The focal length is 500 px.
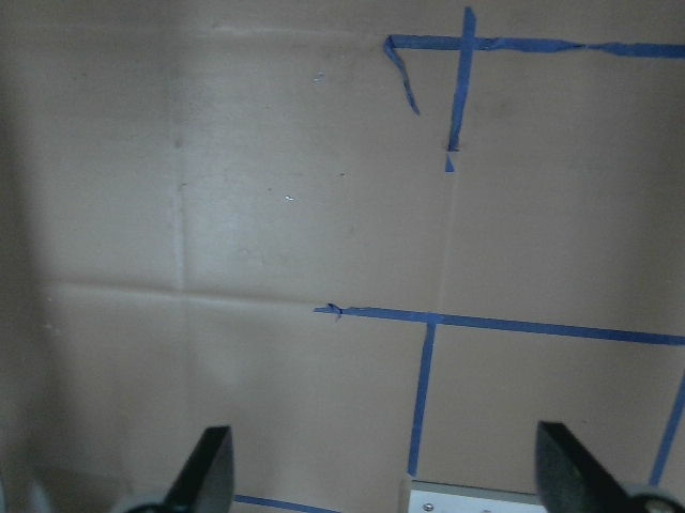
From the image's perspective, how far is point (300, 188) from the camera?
0.45 m

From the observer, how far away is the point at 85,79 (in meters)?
0.44

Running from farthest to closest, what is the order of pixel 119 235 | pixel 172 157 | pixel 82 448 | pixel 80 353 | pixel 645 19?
pixel 82 448 > pixel 80 353 > pixel 119 235 > pixel 172 157 > pixel 645 19

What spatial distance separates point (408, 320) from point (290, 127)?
0.687ft

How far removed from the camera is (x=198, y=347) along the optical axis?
518 millimetres

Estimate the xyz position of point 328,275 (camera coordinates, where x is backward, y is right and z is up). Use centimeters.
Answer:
(-47.4, -1.6, -1.8)

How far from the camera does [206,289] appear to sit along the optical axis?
1.623ft

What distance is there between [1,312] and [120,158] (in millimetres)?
233

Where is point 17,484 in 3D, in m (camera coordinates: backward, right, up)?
(-0.613, -0.407, -0.284)

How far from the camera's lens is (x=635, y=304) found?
17.55 inches

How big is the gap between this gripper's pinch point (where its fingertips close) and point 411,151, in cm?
30.9

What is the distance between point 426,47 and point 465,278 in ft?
0.66

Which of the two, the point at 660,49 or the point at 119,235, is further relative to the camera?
the point at 119,235

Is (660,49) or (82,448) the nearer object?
(660,49)

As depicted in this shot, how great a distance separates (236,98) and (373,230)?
166mm

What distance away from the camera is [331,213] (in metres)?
0.45

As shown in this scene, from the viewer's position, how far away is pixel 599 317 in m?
0.45

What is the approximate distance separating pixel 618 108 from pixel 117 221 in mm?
456

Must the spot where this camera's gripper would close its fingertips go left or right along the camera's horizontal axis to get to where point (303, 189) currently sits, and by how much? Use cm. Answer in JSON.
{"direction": "left", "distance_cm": 4.9}

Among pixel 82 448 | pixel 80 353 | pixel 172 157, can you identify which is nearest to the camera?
pixel 172 157

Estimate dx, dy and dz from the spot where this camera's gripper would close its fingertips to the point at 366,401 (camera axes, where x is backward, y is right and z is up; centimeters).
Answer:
(-35.3, 1.1, -9.2)

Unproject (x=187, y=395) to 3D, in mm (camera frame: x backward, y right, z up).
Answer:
(-539, -170, -151)

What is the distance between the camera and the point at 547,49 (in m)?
0.39

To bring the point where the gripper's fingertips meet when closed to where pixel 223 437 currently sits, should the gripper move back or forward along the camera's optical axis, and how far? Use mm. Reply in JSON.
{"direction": "back", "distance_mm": 23}

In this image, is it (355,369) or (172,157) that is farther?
(355,369)

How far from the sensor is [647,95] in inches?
15.41

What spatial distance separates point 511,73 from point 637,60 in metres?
0.10
